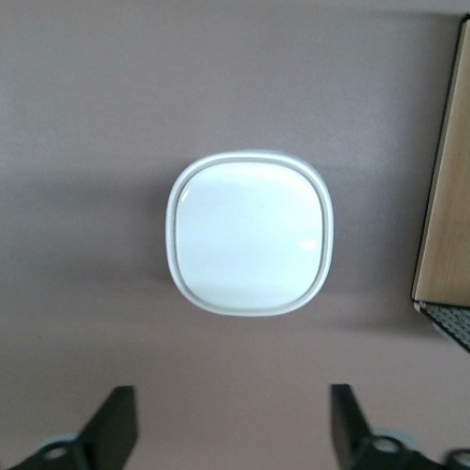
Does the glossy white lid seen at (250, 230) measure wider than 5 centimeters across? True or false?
True.
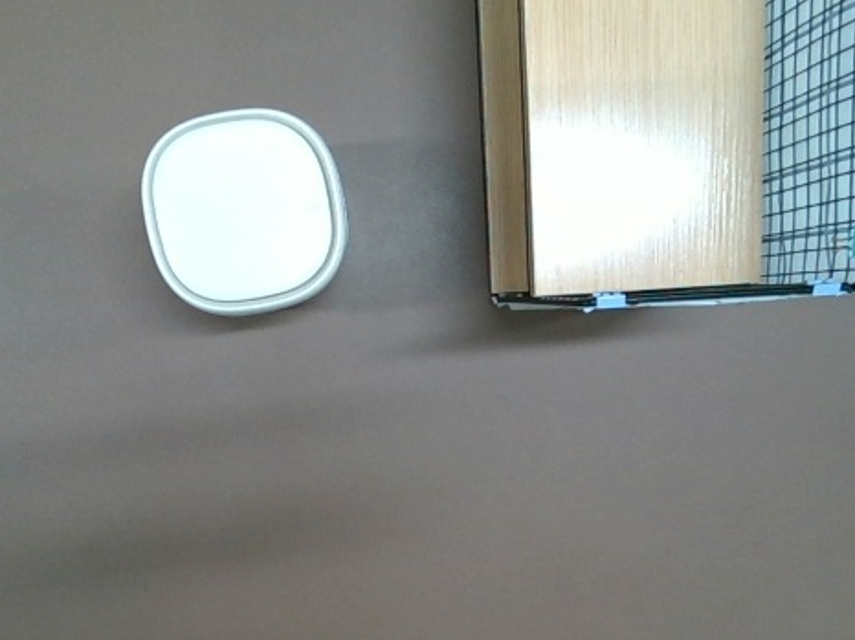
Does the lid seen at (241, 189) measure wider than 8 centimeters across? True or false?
True.
